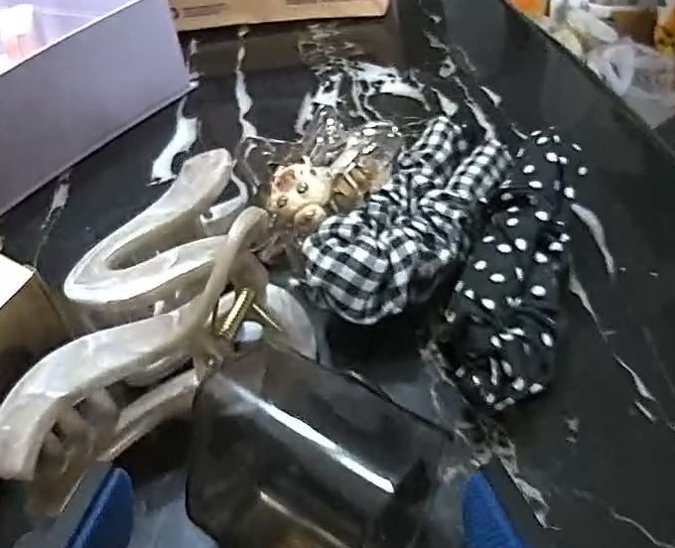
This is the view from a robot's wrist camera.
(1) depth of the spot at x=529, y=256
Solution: From the look of it, the spot at x=529, y=256 is 0.161m from the camera.
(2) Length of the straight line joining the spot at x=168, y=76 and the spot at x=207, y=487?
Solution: The distance of the spot at x=168, y=76 from the spot at x=207, y=487 is about 0.229m.
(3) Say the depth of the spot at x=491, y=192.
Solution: The z-distance from the camera to the spot at x=491, y=192 is 0.186m.
